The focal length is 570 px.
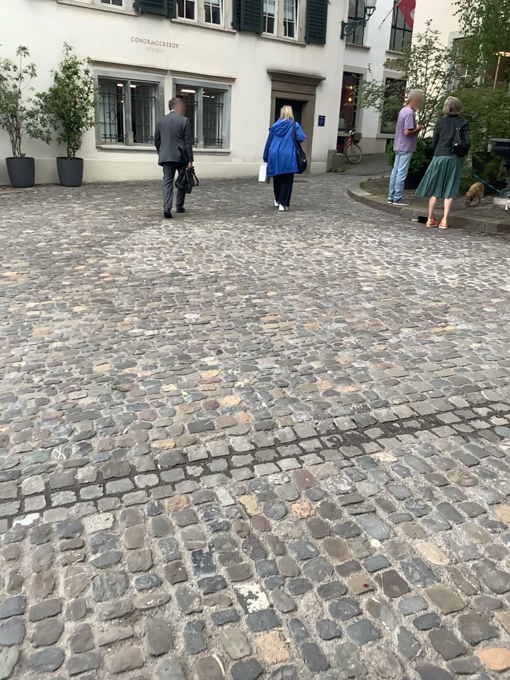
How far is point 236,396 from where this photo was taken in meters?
2.99

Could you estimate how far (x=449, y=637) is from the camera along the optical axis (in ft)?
5.20

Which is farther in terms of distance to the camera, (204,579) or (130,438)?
(130,438)

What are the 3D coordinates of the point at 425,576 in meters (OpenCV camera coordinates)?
(0.54, 0.77, 1.79)

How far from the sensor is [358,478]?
91.3 inches

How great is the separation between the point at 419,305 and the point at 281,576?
3.05 meters

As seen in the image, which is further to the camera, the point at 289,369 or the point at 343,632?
the point at 289,369

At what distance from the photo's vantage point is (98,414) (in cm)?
280

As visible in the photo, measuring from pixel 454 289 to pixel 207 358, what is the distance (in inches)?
98.3

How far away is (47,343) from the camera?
12.0 feet

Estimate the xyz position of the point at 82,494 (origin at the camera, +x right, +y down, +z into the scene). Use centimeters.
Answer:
(-67, 63, 222)

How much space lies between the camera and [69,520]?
207 cm

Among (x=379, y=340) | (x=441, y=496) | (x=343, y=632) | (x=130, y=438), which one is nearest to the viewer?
(x=343, y=632)

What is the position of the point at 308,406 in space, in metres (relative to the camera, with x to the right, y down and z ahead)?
(0.28, 0.38, 2.90)

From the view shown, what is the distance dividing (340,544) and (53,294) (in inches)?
135

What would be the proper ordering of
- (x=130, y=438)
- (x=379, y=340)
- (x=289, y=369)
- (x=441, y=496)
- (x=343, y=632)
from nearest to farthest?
1. (x=343, y=632)
2. (x=441, y=496)
3. (x=130, y=438)
4. (x=289, y=369)
5. (x=379, y=340)

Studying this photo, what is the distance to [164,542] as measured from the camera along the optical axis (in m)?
1.96

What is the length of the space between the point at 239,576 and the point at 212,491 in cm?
48

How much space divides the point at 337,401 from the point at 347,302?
166 centimetres

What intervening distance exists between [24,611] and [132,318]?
2604 mm

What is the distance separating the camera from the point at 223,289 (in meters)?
4.80

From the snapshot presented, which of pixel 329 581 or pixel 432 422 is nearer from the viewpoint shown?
pixel 329 581

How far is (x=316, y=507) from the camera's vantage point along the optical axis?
7.03 ft
